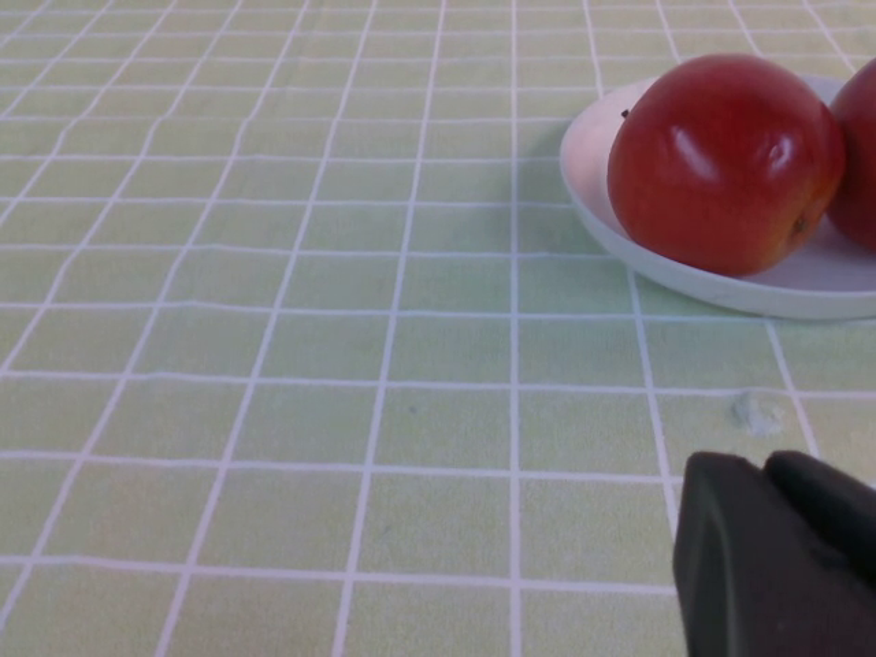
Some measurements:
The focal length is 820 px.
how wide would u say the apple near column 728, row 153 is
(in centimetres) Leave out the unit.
7.8
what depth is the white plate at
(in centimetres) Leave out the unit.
32.7
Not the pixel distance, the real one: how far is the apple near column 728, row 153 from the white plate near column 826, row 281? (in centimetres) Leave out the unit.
8.0
